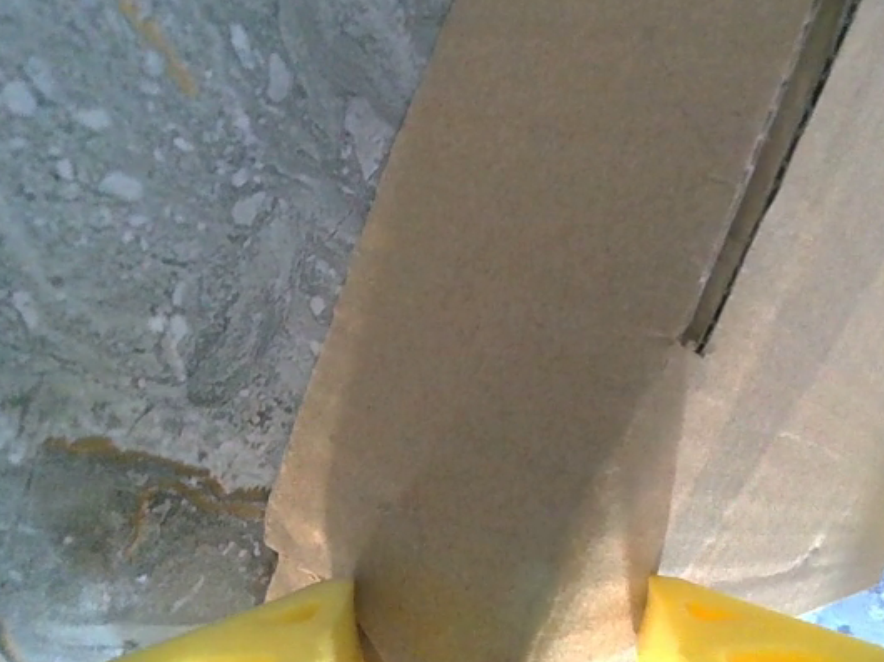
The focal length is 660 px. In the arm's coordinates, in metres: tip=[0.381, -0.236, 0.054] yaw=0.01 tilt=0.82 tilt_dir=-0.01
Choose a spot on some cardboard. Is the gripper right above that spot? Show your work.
Cardboard: at (481, 461)
Spot straight below the gripper: (496, 617)
Error right in the picture ≈ -0.002 m
Error up in the picture ≈ 0.027 m
Picture right, in the arm's axes = (cos(yaw), sin(yaw)) = (cos(0.01), sin(0.01)) = (1.000, 0.010)
Picture up, in the arm's axes = (-sin(yaw), cos(yaw)) = (-0.010, 1.000)
Move = error right × picture right + error up × picture up = -0.002 × (1.000, 0.010) + 0.027 × (-0.010, 1.000) = (-0.002, 0.027) m
New position = tip + move = (0.381, -0.236) + (-0.002, 0.027) = (0.379, -0.209) m
Length of the move = √((-0.002)² + 0.027²) = 0.027 m
Lined up (within 0.02 m)? 0.027 ≥ 0.02, so no
